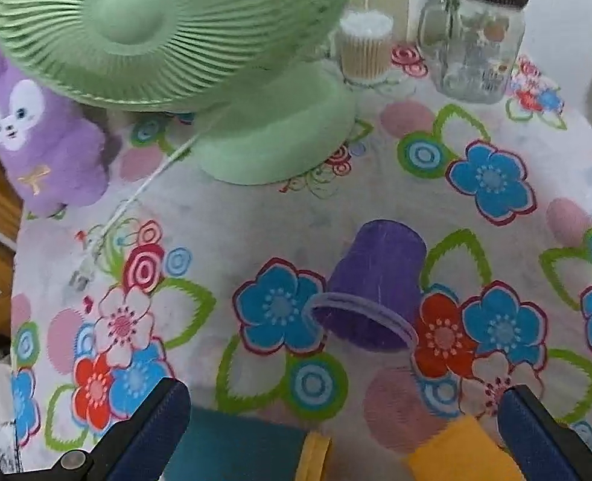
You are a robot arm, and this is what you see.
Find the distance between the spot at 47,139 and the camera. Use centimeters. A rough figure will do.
About 30 centimeters.
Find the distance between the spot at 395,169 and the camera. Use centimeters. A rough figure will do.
About 32 centimeters.
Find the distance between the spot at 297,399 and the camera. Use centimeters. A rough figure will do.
About 25 centimeters.
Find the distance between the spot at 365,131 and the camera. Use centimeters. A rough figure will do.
About 35 centimeters.
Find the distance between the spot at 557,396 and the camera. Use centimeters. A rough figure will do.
About 21 centimeters.
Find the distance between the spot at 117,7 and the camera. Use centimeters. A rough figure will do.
About 13 centimeters.
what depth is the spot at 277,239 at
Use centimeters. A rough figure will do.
I'd estimate 31 centimeters.
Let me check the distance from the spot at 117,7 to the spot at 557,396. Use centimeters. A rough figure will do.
Best guess: 37 centimeters.
